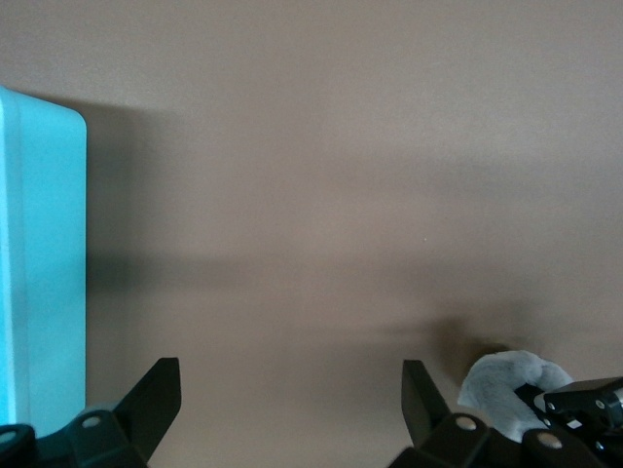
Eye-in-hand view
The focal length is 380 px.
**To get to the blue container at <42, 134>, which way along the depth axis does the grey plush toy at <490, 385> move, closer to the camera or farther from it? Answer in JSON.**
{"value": "closer"}

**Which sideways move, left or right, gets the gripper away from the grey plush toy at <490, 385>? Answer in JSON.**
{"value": "left"}

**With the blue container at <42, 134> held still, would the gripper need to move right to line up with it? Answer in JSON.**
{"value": false}

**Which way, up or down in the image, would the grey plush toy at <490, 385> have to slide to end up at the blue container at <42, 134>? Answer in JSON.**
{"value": "up"}

